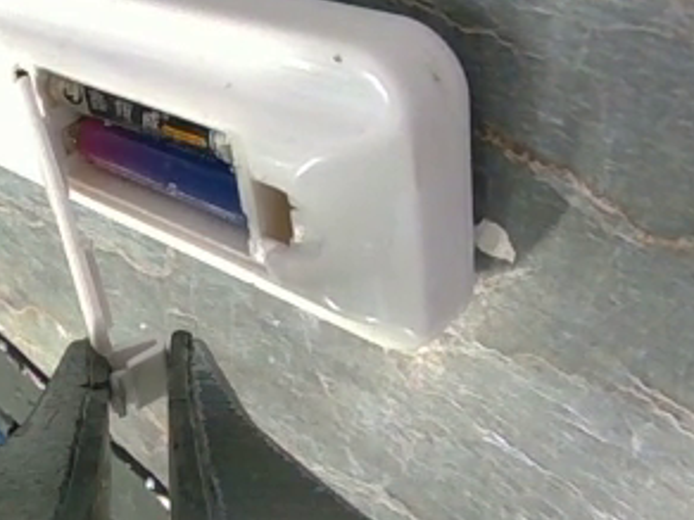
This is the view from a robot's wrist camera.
Check: the spot at (628, 167) nearer than 90 millimeters to camera? No
Depth of the spot at (476, 117) from the viewer? Roughly is fine. Approx. 143 millimeters
Depth estimate for the spot at (355, 143), please. Roughly is fine. Approx. 131 millimeters
